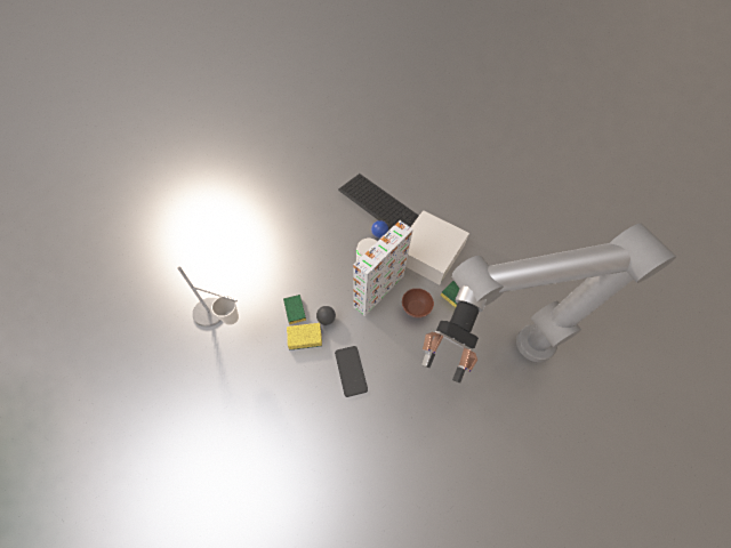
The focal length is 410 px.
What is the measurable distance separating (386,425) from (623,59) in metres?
2.428

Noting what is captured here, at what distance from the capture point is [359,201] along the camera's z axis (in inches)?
66.41

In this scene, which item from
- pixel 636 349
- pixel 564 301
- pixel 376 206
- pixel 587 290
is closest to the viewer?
pixel 587 290

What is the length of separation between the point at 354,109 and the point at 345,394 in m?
1.406

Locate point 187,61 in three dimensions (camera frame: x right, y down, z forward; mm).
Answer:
(-954, -1144, 2187)

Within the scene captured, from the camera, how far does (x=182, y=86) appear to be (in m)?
2.074

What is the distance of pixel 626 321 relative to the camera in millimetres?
1451

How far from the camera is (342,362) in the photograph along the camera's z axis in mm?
1334

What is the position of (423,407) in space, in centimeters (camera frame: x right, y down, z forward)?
(18.1, 41.7, 127.5)

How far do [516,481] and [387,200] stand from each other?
3.599ft

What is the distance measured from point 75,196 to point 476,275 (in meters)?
1.639

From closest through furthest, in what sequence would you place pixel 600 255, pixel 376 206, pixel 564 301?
pixel 600 255, pixel 564 301, pixel 376 206

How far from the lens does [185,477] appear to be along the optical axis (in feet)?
3.788

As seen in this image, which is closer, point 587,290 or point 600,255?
point 600,255

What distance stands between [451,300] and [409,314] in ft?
0.557

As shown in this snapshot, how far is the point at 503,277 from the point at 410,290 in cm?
45.5

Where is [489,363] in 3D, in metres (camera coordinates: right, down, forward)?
(0.412, 0.298, 1.355)

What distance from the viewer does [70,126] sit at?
1.896 meters

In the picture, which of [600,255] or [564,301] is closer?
[600,255]

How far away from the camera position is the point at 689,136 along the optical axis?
198.2cm

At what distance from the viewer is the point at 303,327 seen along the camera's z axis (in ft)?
4.484

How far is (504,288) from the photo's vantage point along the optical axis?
1043 mm
